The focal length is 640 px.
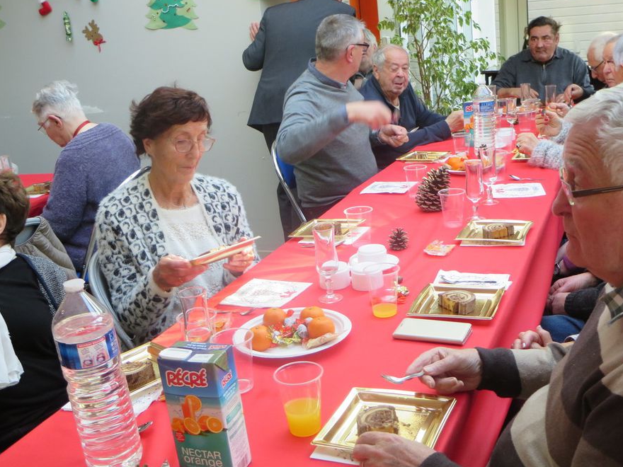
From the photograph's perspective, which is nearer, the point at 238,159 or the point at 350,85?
the point at 350,85

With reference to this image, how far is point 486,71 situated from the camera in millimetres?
6497

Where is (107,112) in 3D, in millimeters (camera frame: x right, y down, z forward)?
(-1711, -1015, 5423)

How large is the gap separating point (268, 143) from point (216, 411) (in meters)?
3.83

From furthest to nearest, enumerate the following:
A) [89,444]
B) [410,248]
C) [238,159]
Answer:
[238,159]
[410,248]
[89,444]

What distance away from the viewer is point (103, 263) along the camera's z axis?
2171 mm

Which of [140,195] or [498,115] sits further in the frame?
[498,115]

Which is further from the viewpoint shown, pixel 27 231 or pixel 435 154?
pixel 435 154

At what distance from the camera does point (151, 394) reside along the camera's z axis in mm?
1431

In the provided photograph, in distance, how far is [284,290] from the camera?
6.47ft

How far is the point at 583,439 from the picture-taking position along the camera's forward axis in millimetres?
935

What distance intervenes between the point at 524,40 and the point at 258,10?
9.87 feet

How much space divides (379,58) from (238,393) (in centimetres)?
353

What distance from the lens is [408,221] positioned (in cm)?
257

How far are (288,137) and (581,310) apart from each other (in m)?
1.63

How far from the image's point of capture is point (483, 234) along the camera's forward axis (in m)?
2.27

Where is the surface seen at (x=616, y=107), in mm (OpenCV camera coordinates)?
(497, -206, 1032)

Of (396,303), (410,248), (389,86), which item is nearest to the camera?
(396,303)

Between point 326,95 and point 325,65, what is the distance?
0.52 feet

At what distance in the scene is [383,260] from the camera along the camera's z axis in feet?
6.56

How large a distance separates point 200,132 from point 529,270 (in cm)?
126

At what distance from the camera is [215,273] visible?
2.33m

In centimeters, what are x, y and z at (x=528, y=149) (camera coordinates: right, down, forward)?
(116, -45, 339)
